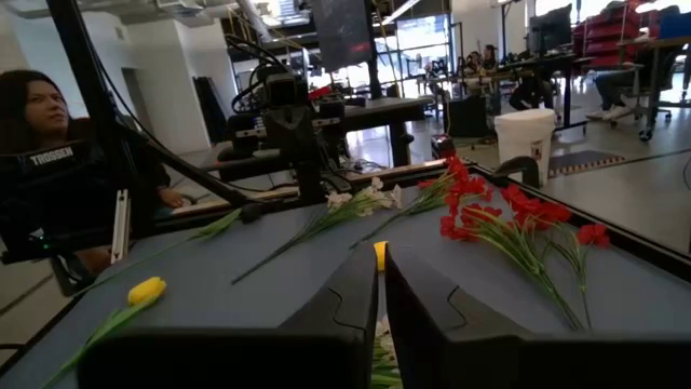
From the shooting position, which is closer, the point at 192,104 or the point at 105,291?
the point at 105,291

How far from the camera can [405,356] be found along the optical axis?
78mm

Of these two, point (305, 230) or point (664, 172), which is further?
point (664, 172)

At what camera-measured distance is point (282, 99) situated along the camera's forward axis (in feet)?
1.89

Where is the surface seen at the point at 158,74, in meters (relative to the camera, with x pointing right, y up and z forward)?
(-3.059, 1.970, 5.602)

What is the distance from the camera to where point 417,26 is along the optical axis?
485.8 cm

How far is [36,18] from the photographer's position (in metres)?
4.39

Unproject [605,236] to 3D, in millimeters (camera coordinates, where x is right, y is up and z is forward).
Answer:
(319, -49, 432)

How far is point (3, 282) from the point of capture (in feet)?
8.51

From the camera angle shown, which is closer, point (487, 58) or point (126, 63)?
point (487, 58)

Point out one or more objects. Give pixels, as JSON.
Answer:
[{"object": "person", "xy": [39, 108]}]

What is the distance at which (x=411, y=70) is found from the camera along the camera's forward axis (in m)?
5.05

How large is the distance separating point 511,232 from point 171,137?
248.17 inches

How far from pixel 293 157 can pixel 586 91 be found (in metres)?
5.54

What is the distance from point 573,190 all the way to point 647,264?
281.9 cm

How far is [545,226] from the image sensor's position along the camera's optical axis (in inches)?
18.95

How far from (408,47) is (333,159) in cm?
472.7

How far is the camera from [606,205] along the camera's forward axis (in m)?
2.45
